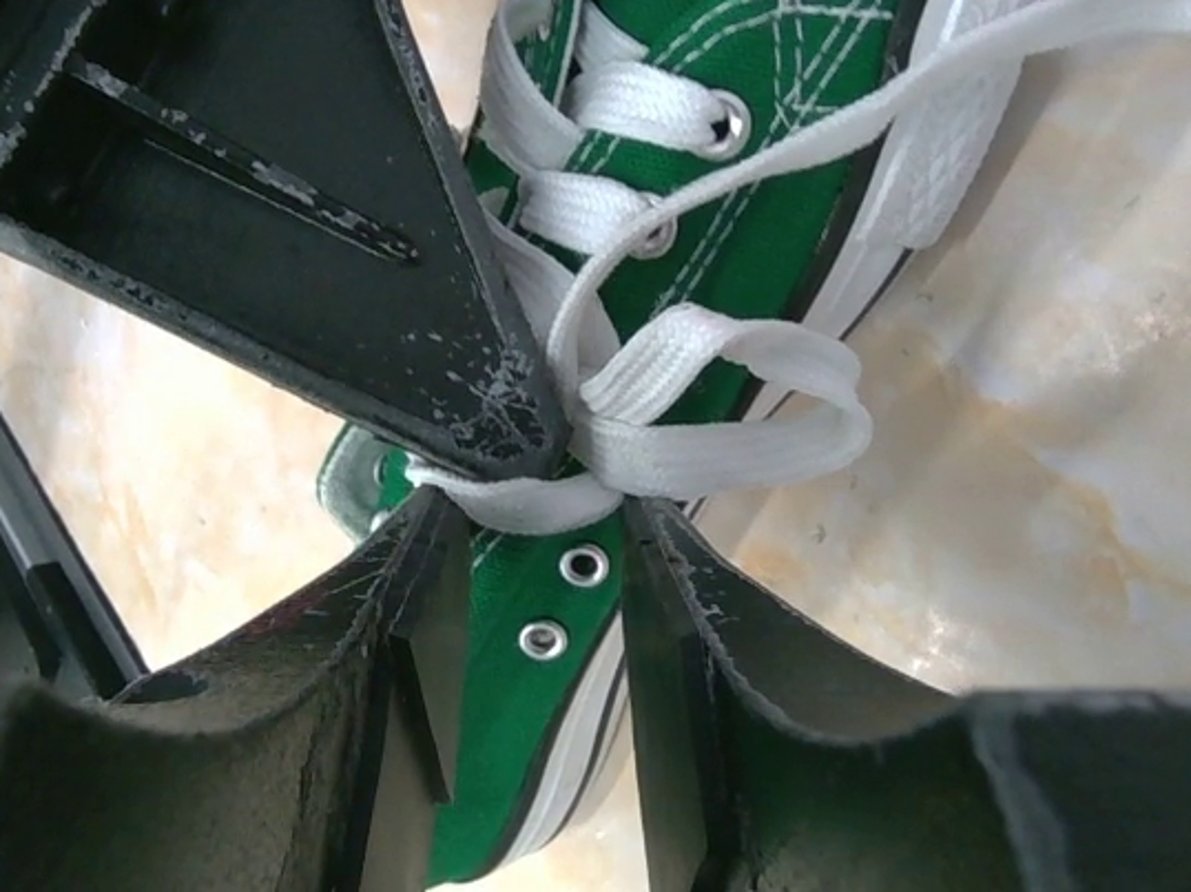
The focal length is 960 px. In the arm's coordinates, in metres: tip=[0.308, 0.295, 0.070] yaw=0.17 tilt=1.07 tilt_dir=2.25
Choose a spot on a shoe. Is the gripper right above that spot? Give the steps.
Shoe: at (716, 52)
Going straight down, the gripper lands at: (725, 472)
Error right in the image ~ 0.029 m
Error up in the image ~ 0.064 m
Image right, in the arm's axes = (cos(yaw), sin(yaw)) = (cos(0.17), sin(0.17)) = (0.986, 0.169)
Image up, in the arm's axes = (-sin(yaw), cos(yaw)) = (-0.169, 0.986)
Move = error right * image right + error up * image up = 0.029 * (0.986, 0.169) + 0.064 * (-0.169, 0.986) = (0.018, 0.068) m
New position = tip + move = (0.308, 0.295) + (0.018, 0.068) = (0.326, 0.363) m
Length of the move = sqrt(0.018**2 + 0.068**2) = 0.070 m
Lined up (within 0.02 m)? 0.070 >= 0.02, so no
